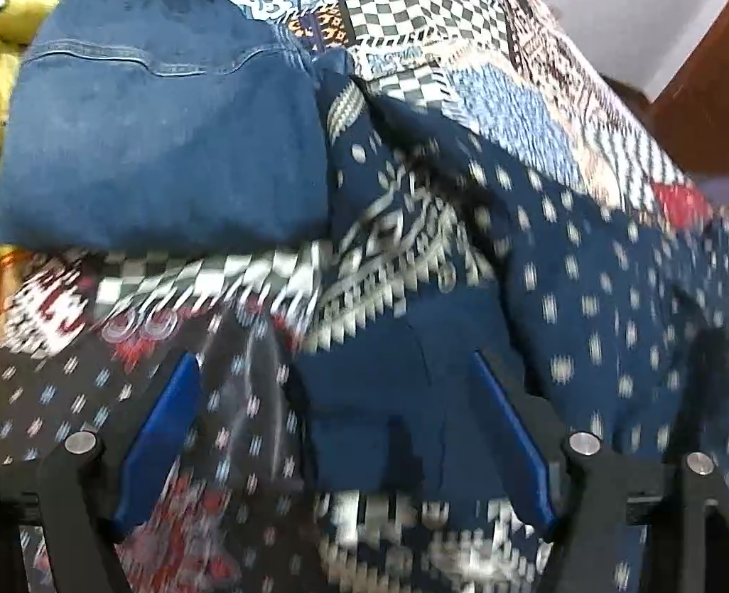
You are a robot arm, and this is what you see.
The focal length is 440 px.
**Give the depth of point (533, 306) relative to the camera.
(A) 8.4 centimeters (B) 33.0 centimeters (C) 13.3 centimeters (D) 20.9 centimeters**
(D) 20.9 centimeters

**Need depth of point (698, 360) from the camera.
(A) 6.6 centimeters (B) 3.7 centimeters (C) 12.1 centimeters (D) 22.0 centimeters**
(D) 22.0 centimeters

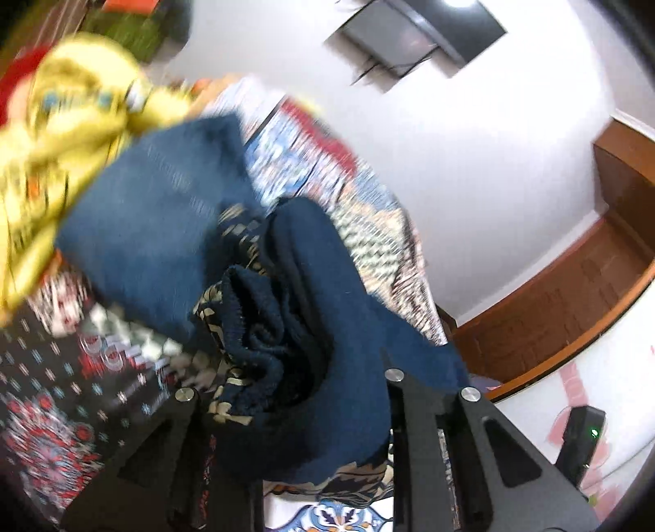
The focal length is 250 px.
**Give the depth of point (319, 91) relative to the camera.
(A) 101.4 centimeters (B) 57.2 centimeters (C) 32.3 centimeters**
(A) 101.4 centimeters

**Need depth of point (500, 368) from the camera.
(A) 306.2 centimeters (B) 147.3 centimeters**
(B) 147.3 centimeters

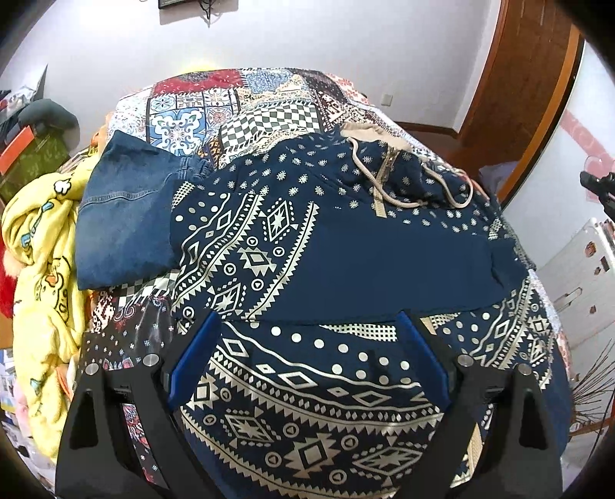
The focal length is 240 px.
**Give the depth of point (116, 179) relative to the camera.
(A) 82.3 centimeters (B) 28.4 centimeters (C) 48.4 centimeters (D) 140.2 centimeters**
(B) 28.4 centimeters

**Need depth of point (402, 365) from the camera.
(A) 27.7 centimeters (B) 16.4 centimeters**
(B) 16.4 centimeters

